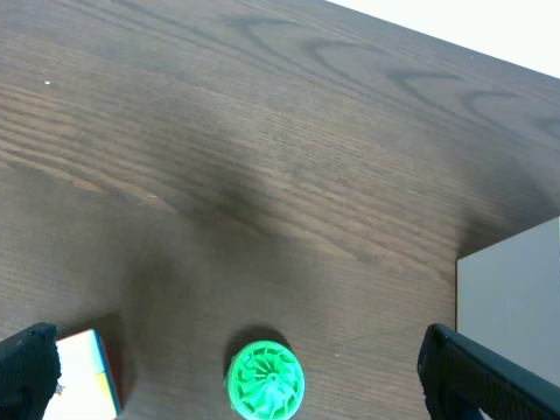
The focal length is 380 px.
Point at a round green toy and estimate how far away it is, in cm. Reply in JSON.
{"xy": [266, 373], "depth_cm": 25.1}
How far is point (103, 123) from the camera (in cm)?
34.0
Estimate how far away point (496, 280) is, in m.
0.297
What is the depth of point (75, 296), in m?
0.271
